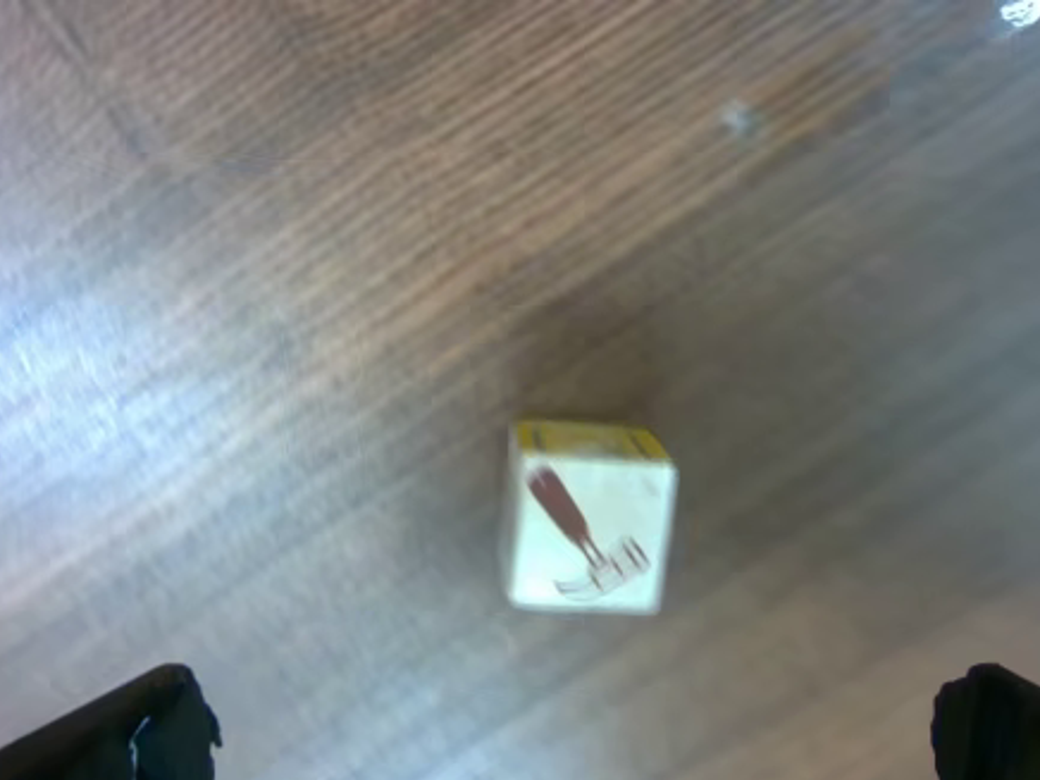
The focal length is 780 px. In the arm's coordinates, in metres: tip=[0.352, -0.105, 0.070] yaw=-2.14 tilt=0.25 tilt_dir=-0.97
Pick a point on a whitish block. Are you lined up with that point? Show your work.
Whitish block: pixel (592, 473)
Going straight down, the gripper lands at: (553, 548)
Gap right in the image ≈ 0.007 m
Gap up in the image ≈ 0.014 m
Image right, in the arm's axes = (cos(yaw), sin(yaw)) = (cos(-2.14), sin(-2.14)) = (-0.539, -0.842)
Image up, in the arm's axes = (-sin(yaw), cos(yaw)) = (0.842, -0.539)
Move = gap right * image right + gap up * image up = 0.007 * (-0.539, -0.842) + 0.014 * (0.842, -0.539) = (0.008, -0.013) m
Goal = tip + move = (0.352, -0.105) + (0.008, -0.013) = (0.360, -0.118) m
Length of the move = sqrt(0.008^2 + (-0.013)^2) = 0.015 m
Lined up (within 0.02 m)? 0.015 < 0.02, so yes
